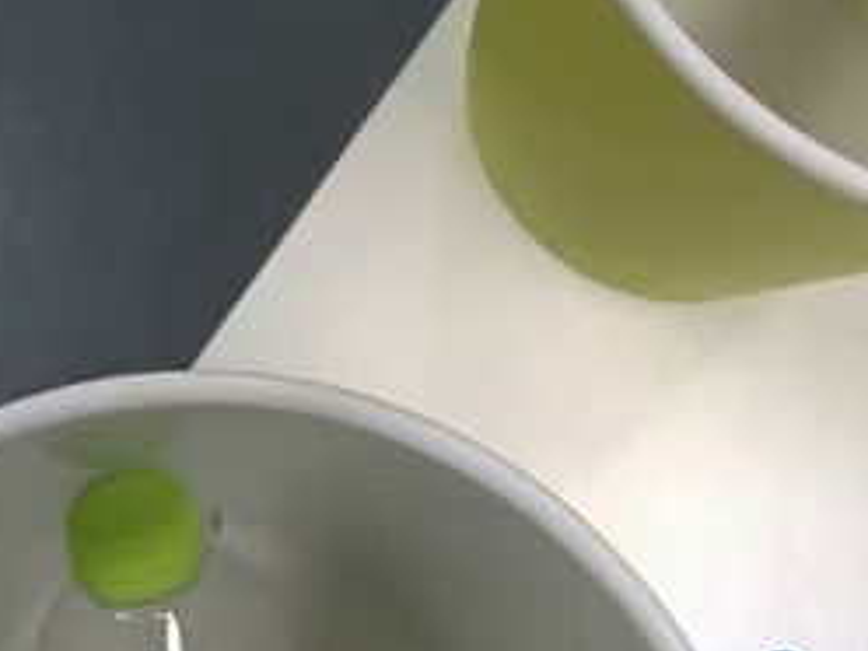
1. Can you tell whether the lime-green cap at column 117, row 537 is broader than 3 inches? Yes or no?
No.
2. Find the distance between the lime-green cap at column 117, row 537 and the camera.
30.9 centimeters.
